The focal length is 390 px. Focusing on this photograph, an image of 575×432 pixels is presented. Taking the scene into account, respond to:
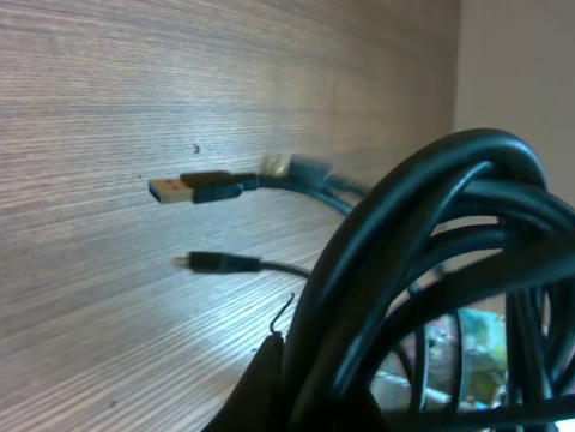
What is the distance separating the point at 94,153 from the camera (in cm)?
27.1

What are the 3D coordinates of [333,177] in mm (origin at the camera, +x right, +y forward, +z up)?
(60, 500, 50)

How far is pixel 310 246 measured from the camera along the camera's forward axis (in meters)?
0.484

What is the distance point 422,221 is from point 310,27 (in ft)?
1.334

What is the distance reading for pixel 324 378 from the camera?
69 mm

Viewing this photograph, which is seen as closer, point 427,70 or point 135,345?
point 135,345

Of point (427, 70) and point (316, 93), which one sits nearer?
point (316, 93)

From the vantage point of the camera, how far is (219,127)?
13.79 inches

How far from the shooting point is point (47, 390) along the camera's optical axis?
0.882 ft

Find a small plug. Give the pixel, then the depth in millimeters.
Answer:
(203, 261), 357 millimeters

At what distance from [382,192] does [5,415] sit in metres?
0.295

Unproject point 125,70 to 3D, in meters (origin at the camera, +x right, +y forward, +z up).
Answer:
(-0.114, 0.279, 0.103)

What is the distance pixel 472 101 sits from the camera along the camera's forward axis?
2.609ft

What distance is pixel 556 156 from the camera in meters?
0.724

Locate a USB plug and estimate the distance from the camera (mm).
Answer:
[179, 189], 326 mm

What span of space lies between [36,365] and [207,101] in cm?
23.2

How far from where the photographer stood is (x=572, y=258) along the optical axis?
7.2 centimetres

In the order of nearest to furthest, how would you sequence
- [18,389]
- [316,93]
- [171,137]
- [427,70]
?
[18,389] → [171,137] → [316,93] → [427,70]

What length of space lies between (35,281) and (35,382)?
0.226 feet
